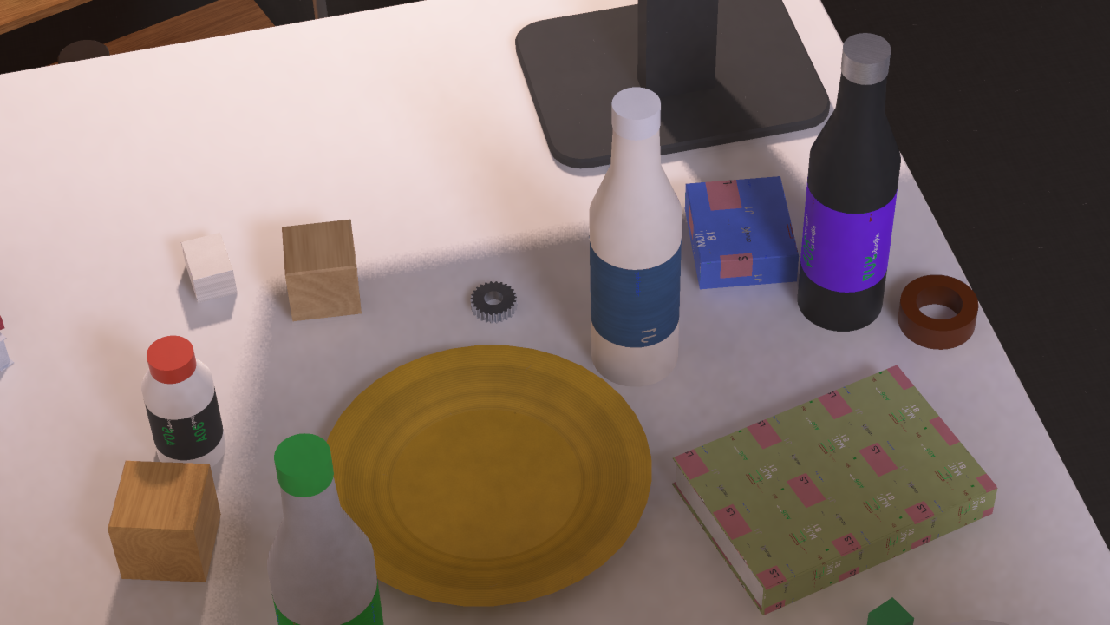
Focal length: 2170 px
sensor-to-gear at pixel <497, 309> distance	5.0 ft.
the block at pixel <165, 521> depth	4.4 ft.
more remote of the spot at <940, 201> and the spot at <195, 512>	The spot at <940, 201>.
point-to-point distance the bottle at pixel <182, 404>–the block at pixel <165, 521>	0.3 ft.
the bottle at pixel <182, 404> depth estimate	4.6 ft.
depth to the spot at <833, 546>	4.4 ft.
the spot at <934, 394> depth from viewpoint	4.8 ft.
